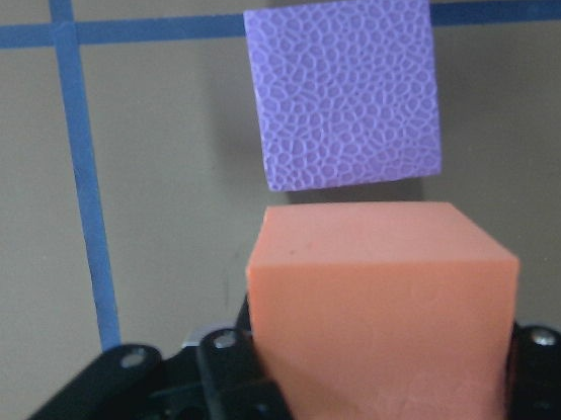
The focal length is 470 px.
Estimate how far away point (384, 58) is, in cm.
15.1
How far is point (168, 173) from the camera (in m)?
0.22
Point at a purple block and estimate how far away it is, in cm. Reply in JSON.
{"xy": [343, 91], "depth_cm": 15.3}
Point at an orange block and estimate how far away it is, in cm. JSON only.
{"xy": [380, 288], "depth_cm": 11.2}
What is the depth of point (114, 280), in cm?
22.9
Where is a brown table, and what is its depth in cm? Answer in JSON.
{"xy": [162, 187], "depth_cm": 22.1}
